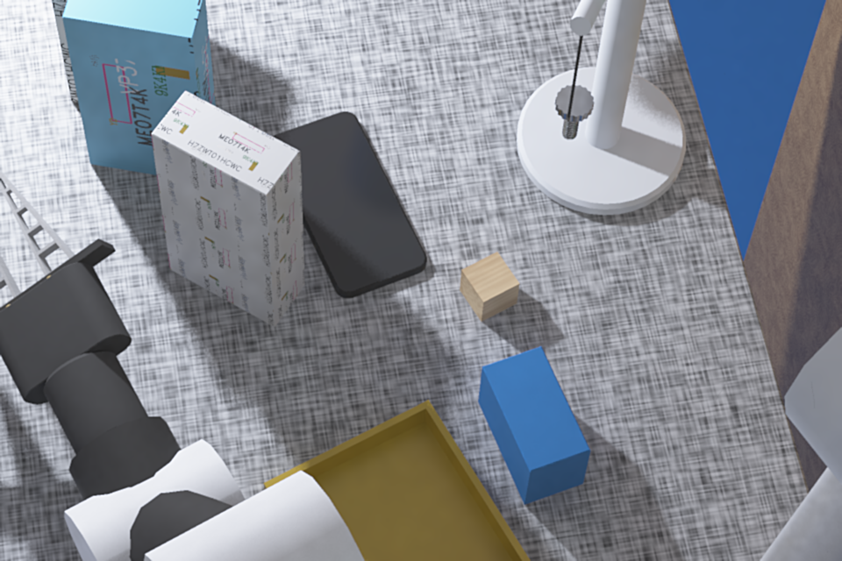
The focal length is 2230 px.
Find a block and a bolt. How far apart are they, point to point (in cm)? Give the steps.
Block: at (533, 425), depth ~ 148.0 cm
Bolt: at (577, 110), depth ~ 137.4 cm
Gap in the image plane ~ 20.2 cm
Depth gap = 148.0 - 137.4 = 10.6 cm
Straight-line distance = sqrt(gap in the image plane**2 + depth gap**2) = sqrt(20.2**2 + 10.6**2) = 22.8 cm
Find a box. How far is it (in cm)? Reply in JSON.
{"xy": [231, 207], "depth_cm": 145.7}
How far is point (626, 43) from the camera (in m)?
1.519
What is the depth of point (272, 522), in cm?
119.8
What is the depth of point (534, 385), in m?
1.494
